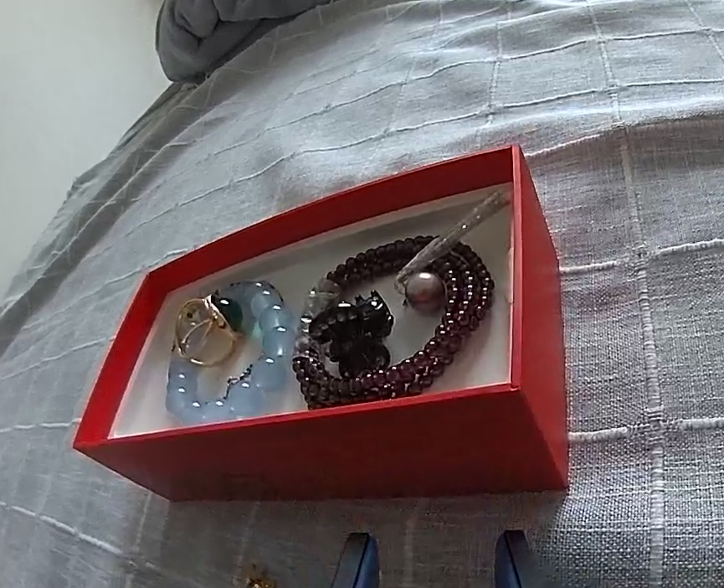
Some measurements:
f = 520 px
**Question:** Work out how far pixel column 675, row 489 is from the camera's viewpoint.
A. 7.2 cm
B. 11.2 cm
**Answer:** B

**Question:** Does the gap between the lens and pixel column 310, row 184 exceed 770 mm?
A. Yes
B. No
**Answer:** B

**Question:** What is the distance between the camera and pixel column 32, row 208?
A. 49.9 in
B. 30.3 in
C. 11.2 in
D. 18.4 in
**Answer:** A

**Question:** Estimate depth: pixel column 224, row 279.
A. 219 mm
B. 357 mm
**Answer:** A

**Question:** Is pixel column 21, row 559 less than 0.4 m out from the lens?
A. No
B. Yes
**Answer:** B

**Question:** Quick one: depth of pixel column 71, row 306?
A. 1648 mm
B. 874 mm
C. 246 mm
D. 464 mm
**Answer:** D

